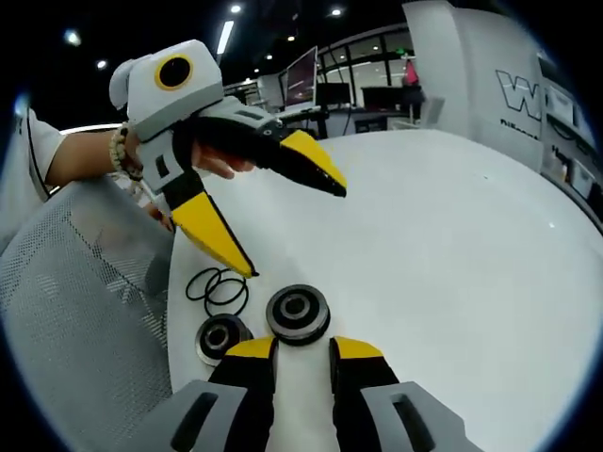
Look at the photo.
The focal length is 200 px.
Which is farther from the spot the photo was taken from, the point at (390, 194) or the point at (234, 116)?
Answer: The point at (390, 194).
For this image, determine the depth of the point at (352, 286).
Answer: 15.9 centimeters.
I'm trying to tell which is farther from the camera, the point at (353, 160) or the point at (424, 358).
Answer: The point at (353, 160).
I'd like the distance from the camera to the point at (254, 326).
Answer: 14.1 centimeters.
depth of the point at (391, 236)
Answer: 19.9 centimeters.
Roughly how far is the point at (254, 326) from the point at (353, 160) in the actual scene?
Answer: 38.6 centimeters.
Work out how far the point at (234, 116) is from the point at (424, 358).
Answer: 21.7 centimeters.
